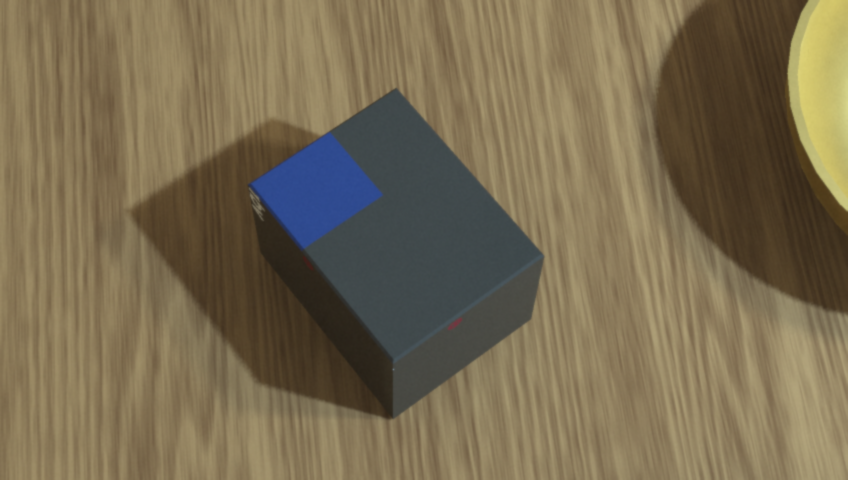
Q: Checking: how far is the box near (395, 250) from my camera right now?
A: roughly 0.429 metres
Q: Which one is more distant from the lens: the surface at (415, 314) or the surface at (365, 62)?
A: the surface at (365, 62)
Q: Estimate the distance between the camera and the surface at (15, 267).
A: roughly 0.478 metres
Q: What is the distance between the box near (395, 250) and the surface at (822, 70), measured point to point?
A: roughly 0.161 metres
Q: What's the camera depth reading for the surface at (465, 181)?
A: roughly 0.439 metres
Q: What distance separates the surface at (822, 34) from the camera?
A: roughly 0.487 metres
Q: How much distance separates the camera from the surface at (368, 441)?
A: roughly 0.455 metres
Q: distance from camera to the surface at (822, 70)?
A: roughly 0.491 metres
